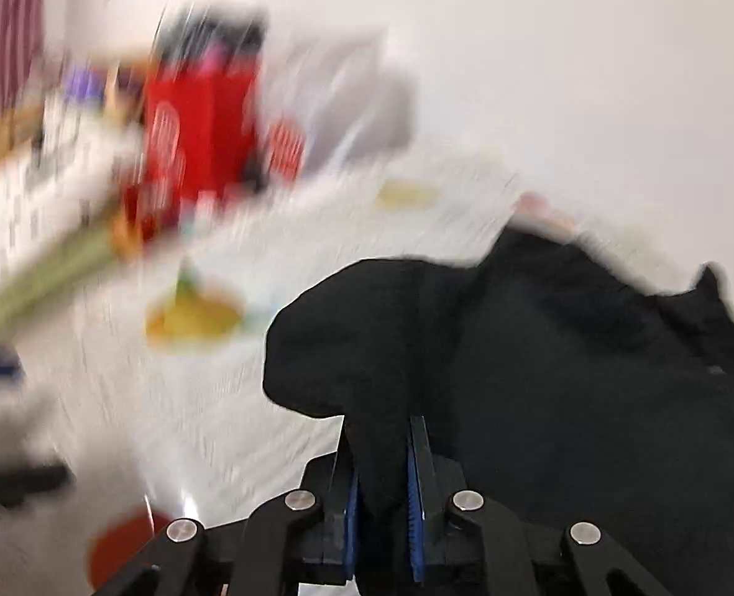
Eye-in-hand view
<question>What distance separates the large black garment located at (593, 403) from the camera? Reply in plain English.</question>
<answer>About 0.185 m.</answer>
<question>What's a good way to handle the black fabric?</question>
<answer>Pinch a fold and lift gently.</answer>
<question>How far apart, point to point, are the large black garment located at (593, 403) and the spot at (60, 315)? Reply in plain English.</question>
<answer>Close to 0.350 m.</answer>
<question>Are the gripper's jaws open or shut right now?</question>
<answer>They are partly closed, with black fabric between them.</answer>
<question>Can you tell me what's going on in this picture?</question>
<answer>A gripper is holding a piece of black fabric above a white surface with colourful fruit-like prints, with a red bag and other clutter blurred in the background.</answer>
